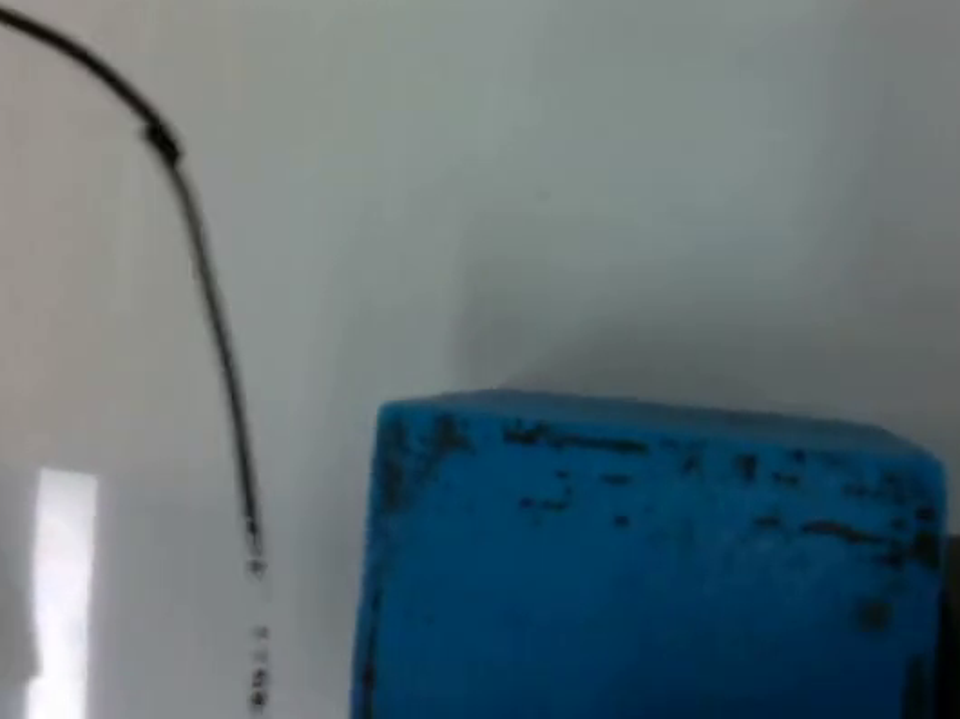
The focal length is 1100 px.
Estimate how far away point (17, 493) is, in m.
0.170
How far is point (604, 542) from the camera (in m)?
0.104
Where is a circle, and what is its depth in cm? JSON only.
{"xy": [198, 249], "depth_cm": 16.7}
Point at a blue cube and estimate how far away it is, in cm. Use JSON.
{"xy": [640, 556], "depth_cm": 10.3}
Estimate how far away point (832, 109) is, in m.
0.152
